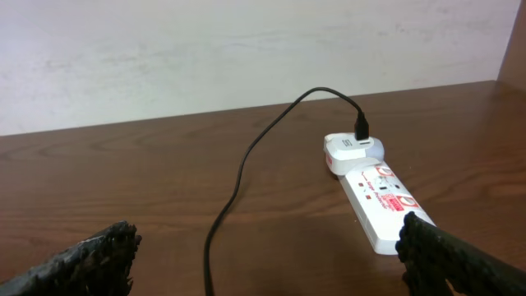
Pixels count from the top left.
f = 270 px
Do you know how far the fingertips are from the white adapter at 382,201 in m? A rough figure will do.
Around 0.24m to the white adapter at 382,201.
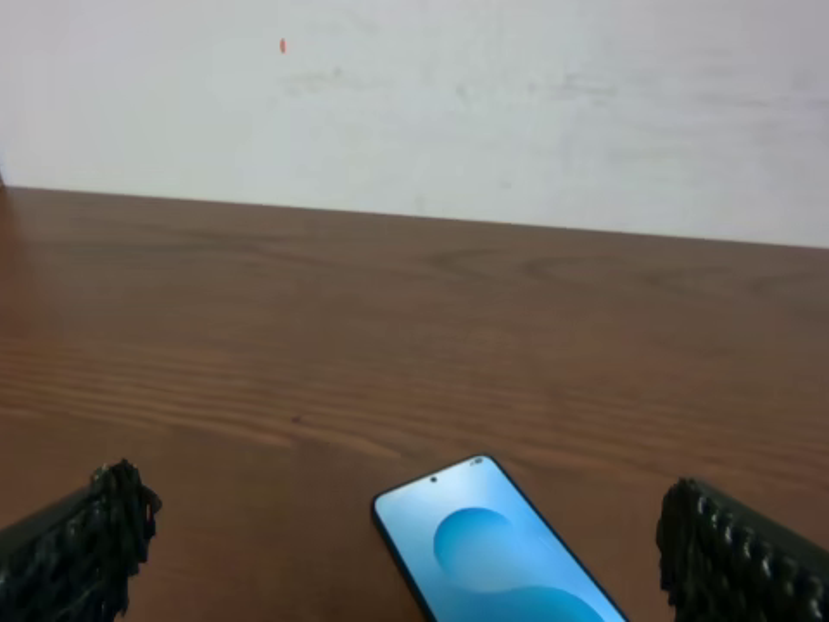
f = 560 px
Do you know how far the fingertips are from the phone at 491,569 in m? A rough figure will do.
Around 0.18m to the phone at 491,569.
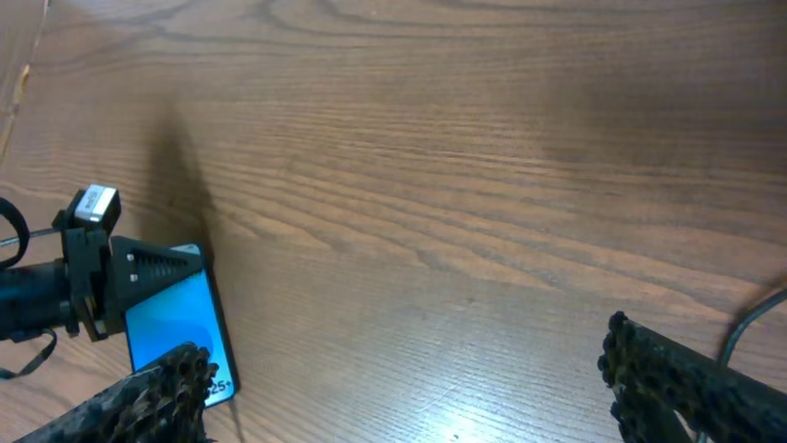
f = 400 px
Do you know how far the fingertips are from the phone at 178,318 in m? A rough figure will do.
Around 0.33m to the phone at 178,318.
